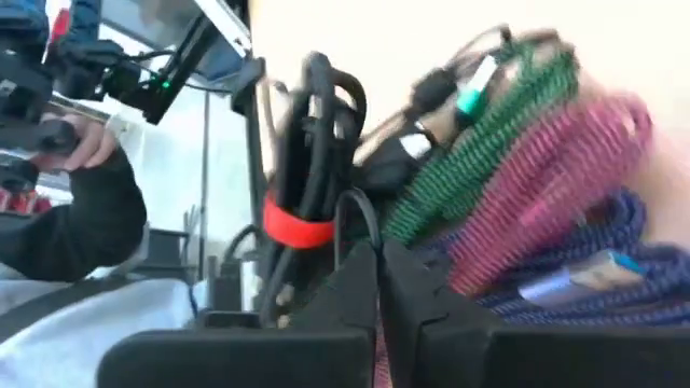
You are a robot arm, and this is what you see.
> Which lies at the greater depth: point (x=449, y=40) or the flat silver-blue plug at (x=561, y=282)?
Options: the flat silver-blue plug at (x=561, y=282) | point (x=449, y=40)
point (x=449, y=40)
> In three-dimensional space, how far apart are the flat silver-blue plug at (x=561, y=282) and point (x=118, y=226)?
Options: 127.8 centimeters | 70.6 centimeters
70.6 centimeters
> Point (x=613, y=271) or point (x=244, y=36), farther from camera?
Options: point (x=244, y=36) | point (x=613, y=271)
point (x=244, y=36)
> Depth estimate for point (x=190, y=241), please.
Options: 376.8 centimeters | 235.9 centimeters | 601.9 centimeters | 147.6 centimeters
235.9 centimeters
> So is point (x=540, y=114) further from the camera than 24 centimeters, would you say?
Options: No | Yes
No
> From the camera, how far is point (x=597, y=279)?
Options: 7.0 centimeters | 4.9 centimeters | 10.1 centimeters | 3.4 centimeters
10.1 centimeters
